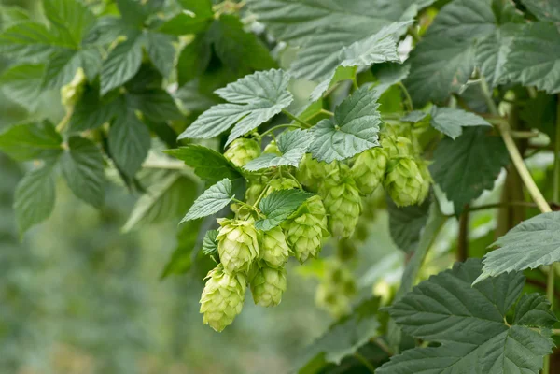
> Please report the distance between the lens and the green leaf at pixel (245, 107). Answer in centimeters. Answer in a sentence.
From the lens, the green leaf at pixel (245, 107) is about 56 cm away.
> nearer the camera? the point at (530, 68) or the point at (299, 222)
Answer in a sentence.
For the point at (530, 68) versus the point at (299, 222), closer to the camera is the point at (299, 222).
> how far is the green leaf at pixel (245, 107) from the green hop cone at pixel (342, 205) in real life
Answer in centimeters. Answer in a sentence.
Measured point to point, the green hop cone at pixel (342, 205) and the green leaf at pixel (245, 107) are 8 cm apart.
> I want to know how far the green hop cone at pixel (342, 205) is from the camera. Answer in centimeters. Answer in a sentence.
The z-distance from the camera to the green hop cone at pixel (342, 205) is 53 cm.
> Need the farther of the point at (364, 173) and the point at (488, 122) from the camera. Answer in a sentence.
Of the point at (364, 173) and the point at (488, 122), the one farther from the camera is the point at (488, 122).
